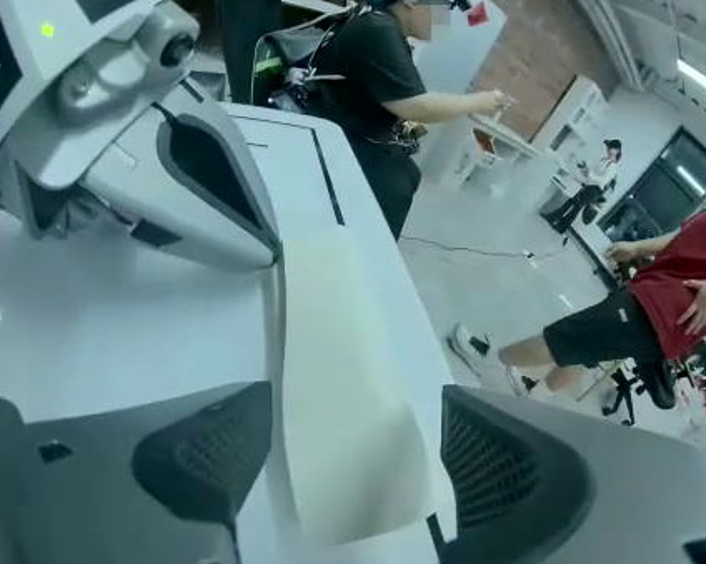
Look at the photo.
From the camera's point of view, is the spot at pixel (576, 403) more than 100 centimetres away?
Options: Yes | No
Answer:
Yes
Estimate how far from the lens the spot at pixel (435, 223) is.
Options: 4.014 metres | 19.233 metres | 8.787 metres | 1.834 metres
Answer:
1.834 metres
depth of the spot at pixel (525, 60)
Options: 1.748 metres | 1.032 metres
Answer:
1.748 metres
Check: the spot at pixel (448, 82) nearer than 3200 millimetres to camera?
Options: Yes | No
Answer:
Yes
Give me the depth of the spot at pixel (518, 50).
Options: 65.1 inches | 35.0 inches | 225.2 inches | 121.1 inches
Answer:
65.1 inches
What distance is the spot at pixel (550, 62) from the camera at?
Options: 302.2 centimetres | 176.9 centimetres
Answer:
176.9 centimetres
